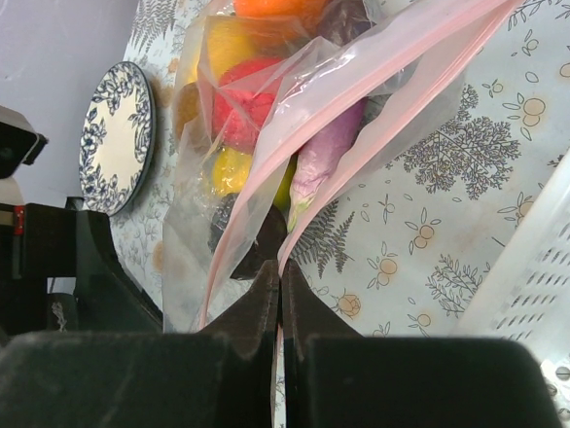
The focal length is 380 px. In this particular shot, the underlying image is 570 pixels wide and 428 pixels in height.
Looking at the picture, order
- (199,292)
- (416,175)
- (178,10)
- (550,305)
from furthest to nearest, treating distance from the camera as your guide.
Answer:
(178,10)
(199,292)
(416,175)
(550,305)

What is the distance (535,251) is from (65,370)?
0.160 m

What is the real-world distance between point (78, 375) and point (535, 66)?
269mm

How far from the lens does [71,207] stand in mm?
669

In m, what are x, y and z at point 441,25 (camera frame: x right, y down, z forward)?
(0.052, -0.063, 0.128)

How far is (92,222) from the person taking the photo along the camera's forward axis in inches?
11.00

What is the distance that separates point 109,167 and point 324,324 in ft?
1.827

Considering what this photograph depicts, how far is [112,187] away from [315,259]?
0.369 metres

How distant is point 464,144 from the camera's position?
9.60 inches

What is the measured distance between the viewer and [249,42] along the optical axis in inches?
11.06

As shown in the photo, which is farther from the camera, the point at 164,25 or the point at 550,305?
the point at 164,25

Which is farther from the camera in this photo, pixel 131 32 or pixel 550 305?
pixel 131 32

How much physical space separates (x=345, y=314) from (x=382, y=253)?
5.6cm

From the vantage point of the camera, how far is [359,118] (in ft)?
0.868

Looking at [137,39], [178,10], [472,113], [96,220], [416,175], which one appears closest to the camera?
[472,113]

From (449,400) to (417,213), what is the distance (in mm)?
243

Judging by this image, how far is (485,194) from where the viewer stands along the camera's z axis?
233 millimetres

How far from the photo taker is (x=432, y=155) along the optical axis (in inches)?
10.11

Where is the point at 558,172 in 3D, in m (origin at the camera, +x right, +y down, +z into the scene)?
(0.099, -0.015, 0.137)

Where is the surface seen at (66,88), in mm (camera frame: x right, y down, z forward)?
(-334, -192, 582)

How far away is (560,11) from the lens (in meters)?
0.216

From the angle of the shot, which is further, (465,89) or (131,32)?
(131,32)

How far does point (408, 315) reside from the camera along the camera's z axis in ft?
0.849
